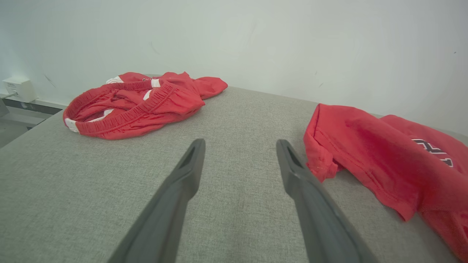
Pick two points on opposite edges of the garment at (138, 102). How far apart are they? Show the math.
True span ≈ 26.4 cm
Opposite edges: (69, 128), (205, 77)
Apparent span = √((205 - 69)² + (128 - 77)²) = 145 px
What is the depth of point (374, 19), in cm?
49.9
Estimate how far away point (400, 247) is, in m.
0.177
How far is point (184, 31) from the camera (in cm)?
56.2
